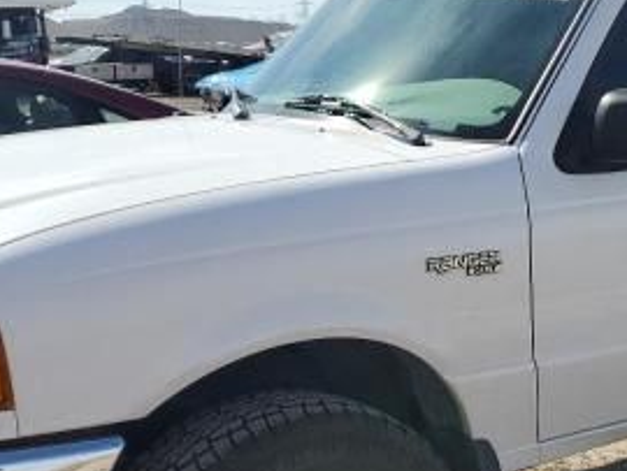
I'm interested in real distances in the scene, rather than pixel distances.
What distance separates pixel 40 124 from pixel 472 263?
4.06m

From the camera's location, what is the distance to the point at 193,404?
2.69 metres

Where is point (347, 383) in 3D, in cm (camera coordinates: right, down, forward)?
(9, 40, 298)

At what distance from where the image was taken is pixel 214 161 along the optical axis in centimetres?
288

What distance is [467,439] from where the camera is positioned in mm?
2911

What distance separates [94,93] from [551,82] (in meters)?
3.86

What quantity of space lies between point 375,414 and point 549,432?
0.67 metres

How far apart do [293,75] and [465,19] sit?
66 cm

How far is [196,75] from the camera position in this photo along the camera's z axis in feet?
96.2

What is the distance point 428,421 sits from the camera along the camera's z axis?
2917 millimetres

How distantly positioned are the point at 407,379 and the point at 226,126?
1.05 m

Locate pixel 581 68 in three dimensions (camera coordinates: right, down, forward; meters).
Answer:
(0.73, -0.46, 3.04)

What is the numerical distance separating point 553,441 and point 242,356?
41.8 inches

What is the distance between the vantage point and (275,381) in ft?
9.21

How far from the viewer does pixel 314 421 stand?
2506 mm

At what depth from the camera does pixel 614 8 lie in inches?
124

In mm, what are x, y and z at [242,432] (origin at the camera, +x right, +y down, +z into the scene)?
(-155, 434, 2443)

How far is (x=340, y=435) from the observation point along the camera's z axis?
2.53m
